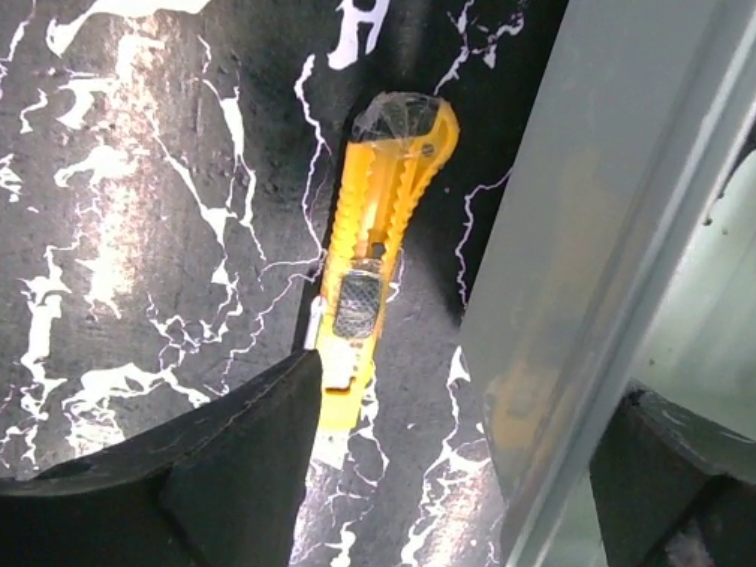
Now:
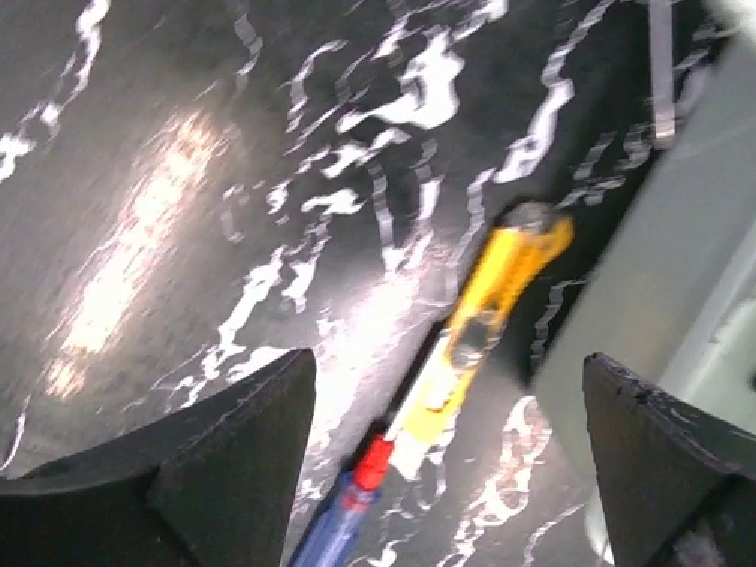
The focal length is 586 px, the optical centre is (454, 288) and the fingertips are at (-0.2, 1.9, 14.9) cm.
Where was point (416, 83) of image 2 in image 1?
out of view
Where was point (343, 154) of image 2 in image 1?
[76, 90]
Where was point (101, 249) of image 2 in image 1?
out of view
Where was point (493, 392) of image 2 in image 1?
[415, 346]
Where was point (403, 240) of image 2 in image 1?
[219, 191]
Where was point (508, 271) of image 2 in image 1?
[383, 199]
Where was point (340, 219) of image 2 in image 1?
[117, 184]
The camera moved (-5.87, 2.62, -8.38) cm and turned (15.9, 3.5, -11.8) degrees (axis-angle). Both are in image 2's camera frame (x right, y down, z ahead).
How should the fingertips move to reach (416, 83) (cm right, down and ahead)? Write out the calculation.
Same point in image 1: out of view, so can't triangulate
Depth by eye: about 25.1 cm
Right of the camera = (x - centre x) * depth / focal length = (416 - 454) * 25.1 / 586 = -1.6 cm
Down from the camera = (y - centre y) * depth / focal length = (83 - 288) * 25.1 / 586 = -8.8 cm
Offset = (right, down, depth) - fingertips = (-1.6, -8.8, 25.1) - (-0.2, 1.9, 14.9) = (-1.4, -10.7, 10.2) cm
Would closing now pinch that exact spot? no
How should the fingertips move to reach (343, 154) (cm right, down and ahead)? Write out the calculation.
Same point in image 1: (76, 90)
Lens distortion: small
Corrected for the turn = (76, 90) rotated by (-15.9, -3.5, 11.8) degrees = (84, 182)
Shift in x = 84 - 343 = -259 px
Pixels from centre = 84 - 454 = -370 px
Depth = (focal length * move right - pixels from centre * move ahead) / shift = (586 * (-5.87) - (-370) * (-8.38)) / (-259) = (-3439.82 - 3100.6) / (-259) = -6540.42 / (-259) = 25.3 cm
Right of the camera = (x - centre x) * depth / focal length = (343 - 454) * 25.3 / 586 = -4.8 cm
Down from the camera = (y - centre y) * depth / focal length = (154 - 288) * 25.3 / 586 = -5.8 cm
Offset = (right, down, depth) - fingertips = (-4.8, -5.8, 25.3) - (-0.2, 1.9, 14.9) = (-4.6, -7.7, 10.4) cm
Would closing now pinch that exact spot? no
